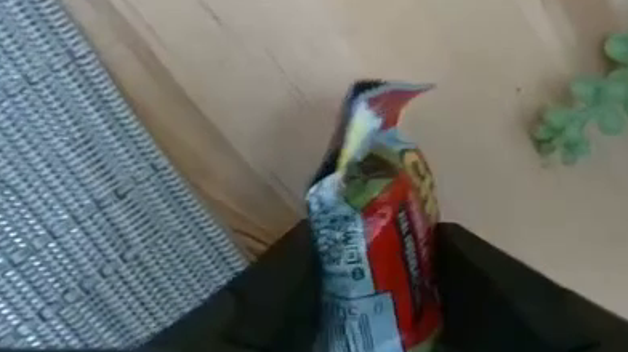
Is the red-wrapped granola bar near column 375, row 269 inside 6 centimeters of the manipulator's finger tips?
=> yes
